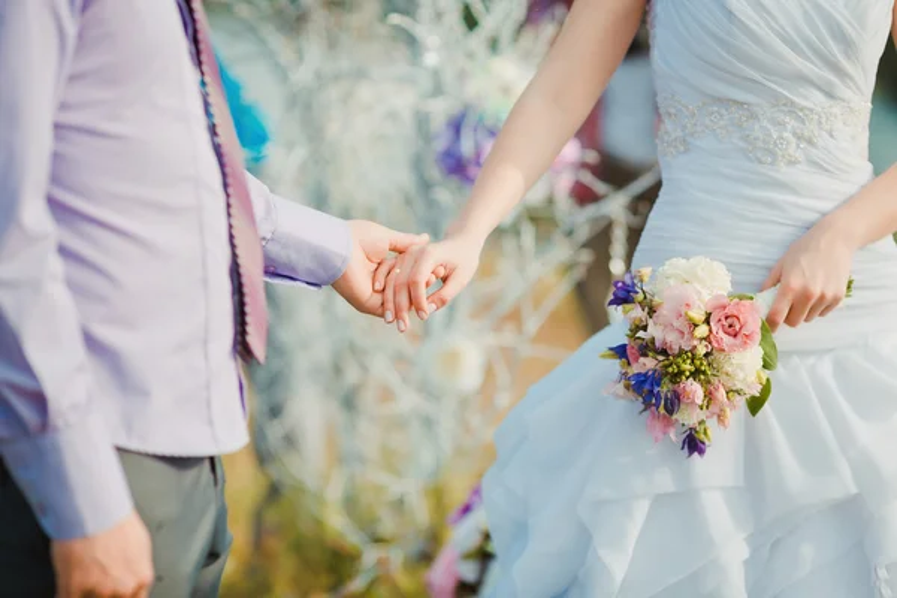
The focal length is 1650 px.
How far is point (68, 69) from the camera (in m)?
1.562
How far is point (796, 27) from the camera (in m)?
2.010
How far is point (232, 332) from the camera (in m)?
1.704
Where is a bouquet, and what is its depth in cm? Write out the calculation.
Position in the image: (691, 349)
Edges: (674, 259), (703, 455)
Span in pixels = sqrt((703 - 674)^2 + (455 - 259)^2) = 198 px
Physical span ≈ 23.0 cm
Depth = focal length * physical span / span in pixels = 1650 * 23.0 / 198 = 191.7 cm
